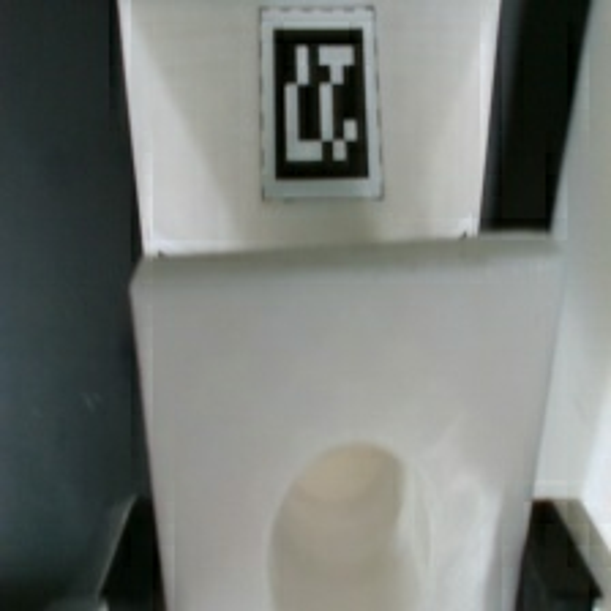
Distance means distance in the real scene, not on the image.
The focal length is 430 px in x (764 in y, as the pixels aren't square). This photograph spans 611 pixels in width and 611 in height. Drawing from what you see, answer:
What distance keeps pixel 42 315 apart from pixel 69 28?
4.5 cm

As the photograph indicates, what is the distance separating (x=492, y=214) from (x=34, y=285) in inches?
4.98

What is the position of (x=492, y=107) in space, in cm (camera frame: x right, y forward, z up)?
(4.8, 11.5, 2.9)

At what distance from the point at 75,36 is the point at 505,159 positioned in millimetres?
112

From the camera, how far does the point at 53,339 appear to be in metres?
0.121

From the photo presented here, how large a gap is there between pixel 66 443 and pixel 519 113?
0.458 feet

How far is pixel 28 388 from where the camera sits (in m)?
0.124

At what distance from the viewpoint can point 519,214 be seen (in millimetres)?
123

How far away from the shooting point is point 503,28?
11.1 centimetres

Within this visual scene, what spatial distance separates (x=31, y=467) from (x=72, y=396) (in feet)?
0.066

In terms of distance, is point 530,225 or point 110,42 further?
point 530,225

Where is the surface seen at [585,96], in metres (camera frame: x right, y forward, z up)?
(0.072, 0.113, 0.030)

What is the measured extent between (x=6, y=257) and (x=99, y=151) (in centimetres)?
3.1

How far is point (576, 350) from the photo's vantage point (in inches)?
4.56

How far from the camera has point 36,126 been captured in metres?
0.107

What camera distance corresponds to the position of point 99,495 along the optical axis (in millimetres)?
134

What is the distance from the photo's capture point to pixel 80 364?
0.123 metres

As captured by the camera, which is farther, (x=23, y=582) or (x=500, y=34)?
(x=23, y=582)

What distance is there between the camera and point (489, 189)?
12.0 cm

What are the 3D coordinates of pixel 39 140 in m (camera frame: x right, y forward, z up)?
(-0.067, 0.108, 0.022)

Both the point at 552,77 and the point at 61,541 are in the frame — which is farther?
the point at 61,541
